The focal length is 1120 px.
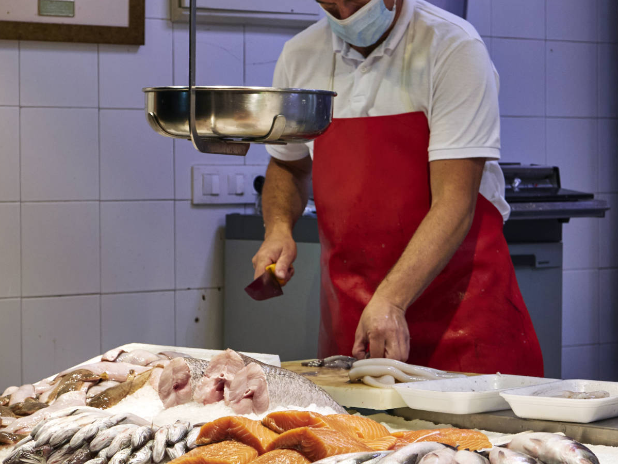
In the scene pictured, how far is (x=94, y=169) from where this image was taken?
387 centimetres

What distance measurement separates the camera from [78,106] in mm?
3839

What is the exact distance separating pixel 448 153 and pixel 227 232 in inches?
61.2

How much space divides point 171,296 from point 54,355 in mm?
452

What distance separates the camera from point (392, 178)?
110 inches

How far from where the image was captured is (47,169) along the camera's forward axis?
381 cm

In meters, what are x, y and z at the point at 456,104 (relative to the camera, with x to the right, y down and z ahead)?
(0.35, -0.30, 2.64)

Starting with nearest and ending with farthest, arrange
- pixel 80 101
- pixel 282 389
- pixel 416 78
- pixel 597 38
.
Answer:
pixel 282 389, pixel 416 78, pixel 80 101, pixel 597 38

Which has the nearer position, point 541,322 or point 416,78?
point 416,78

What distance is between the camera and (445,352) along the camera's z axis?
108 inches

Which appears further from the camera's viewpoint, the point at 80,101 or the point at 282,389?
the point at 80,101

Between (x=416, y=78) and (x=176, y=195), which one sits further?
(x=176, y=195)

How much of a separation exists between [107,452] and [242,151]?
19.0 inches

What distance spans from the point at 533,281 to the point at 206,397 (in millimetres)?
2232

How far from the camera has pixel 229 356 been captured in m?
1.94

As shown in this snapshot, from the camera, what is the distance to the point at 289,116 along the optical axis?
159cm

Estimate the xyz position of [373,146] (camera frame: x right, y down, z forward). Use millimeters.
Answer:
(162, -213, 2797)

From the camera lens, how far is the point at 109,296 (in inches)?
155

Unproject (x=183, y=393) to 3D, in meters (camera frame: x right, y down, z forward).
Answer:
(-0.21, 0.27, 1.92)

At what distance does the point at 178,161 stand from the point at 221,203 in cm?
21

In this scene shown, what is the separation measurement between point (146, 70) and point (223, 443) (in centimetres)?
257

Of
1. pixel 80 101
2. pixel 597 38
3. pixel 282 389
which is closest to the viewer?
pixel 282 389

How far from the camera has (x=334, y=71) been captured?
9.56ft
